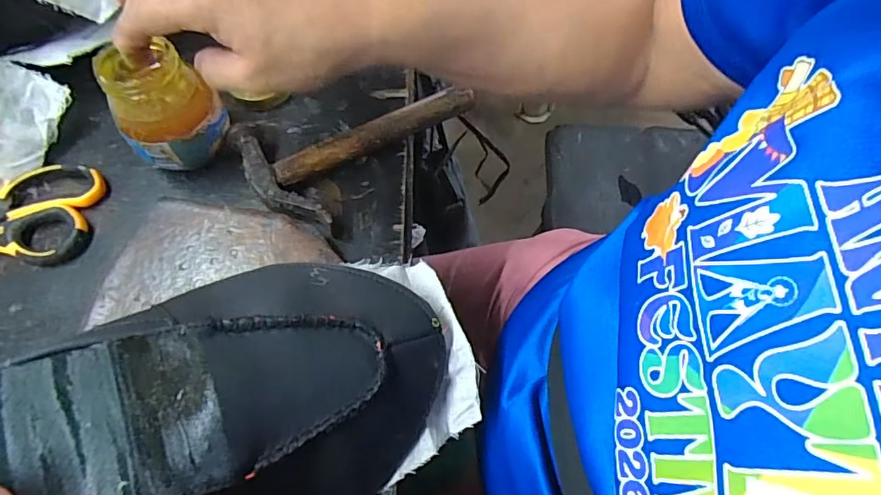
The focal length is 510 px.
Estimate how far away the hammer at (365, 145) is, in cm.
39.8
